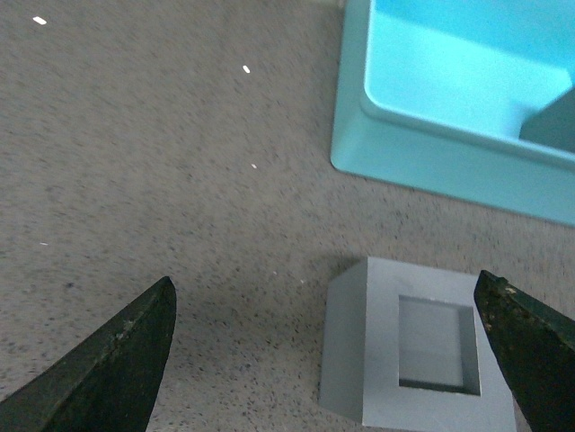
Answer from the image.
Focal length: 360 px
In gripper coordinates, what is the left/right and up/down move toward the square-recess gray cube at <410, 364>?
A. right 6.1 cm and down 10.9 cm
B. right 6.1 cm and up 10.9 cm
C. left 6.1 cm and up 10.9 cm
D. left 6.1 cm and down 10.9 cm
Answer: A
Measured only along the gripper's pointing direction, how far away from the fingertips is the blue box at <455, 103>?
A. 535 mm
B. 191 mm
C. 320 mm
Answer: C
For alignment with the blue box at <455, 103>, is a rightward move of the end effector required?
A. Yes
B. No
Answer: A
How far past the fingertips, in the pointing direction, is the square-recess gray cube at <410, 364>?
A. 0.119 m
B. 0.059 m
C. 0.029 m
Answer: B
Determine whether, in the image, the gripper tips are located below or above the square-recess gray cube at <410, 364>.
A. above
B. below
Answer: A
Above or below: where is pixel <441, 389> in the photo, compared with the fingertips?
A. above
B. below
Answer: B
